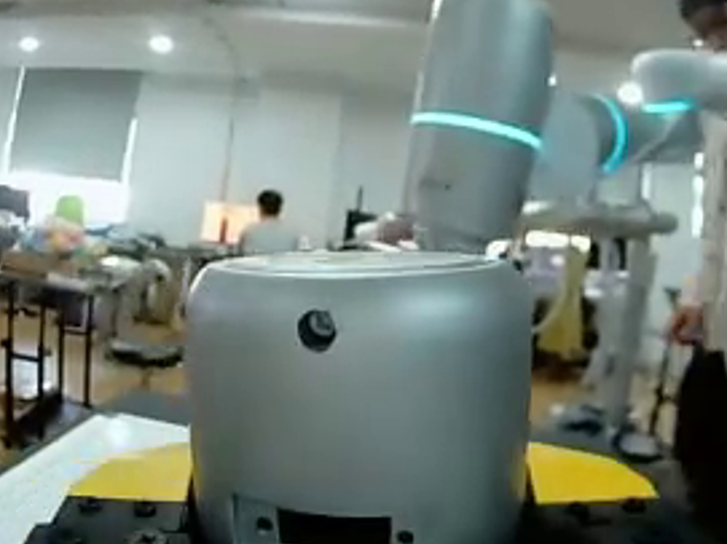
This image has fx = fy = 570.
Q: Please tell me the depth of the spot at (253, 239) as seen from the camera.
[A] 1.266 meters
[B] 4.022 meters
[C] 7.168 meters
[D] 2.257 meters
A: B
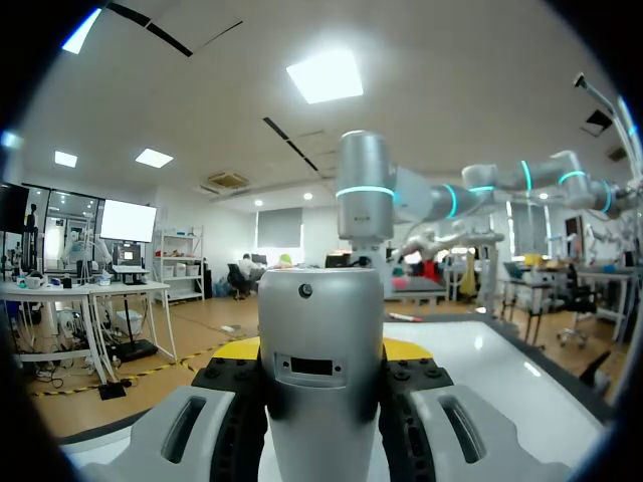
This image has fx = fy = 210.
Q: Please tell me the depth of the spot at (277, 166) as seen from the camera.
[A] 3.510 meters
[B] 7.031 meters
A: A
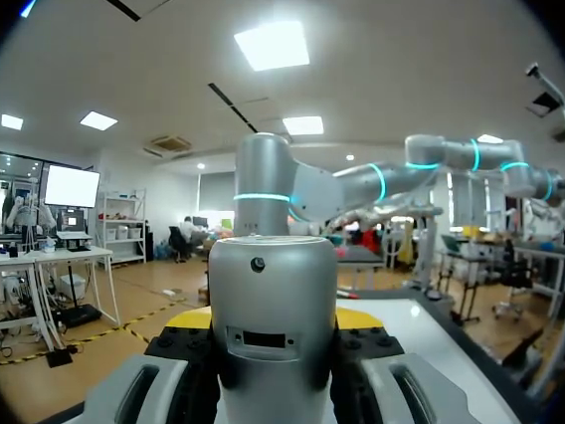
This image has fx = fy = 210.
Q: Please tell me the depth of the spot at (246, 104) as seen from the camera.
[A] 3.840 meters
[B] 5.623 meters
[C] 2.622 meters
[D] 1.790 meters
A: C
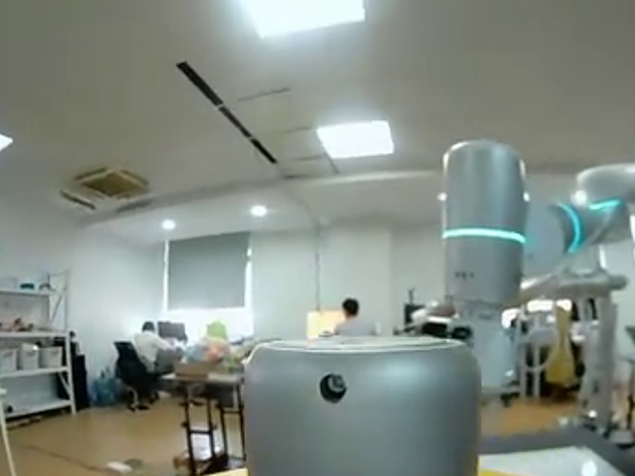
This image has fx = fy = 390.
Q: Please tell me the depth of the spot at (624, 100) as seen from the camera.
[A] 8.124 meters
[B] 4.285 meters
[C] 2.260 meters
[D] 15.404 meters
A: C
